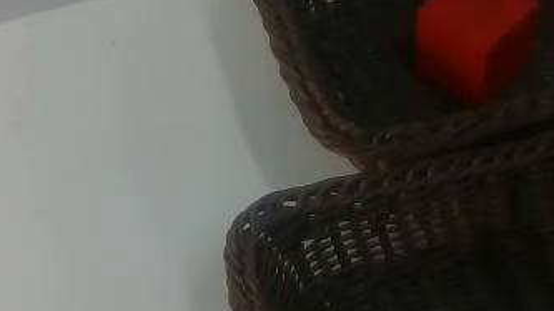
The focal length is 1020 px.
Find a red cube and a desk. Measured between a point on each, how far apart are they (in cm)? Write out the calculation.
Red cube: at (474, 30), depth ≈ 55.6 cm
Desk: at (45, 266), depth ≈ 54.9 cm
Difference in the image plane ≈ 26.4 cm
Depth difference = 55.6 − 54.9 = 0.7 cm
Total distance = √(difference in the image plane² + depth difference²) = √(26.4² + 0.7²) = 26.4 cm
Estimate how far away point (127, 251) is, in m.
0.555
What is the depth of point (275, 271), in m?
0.493
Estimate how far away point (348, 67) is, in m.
0.615
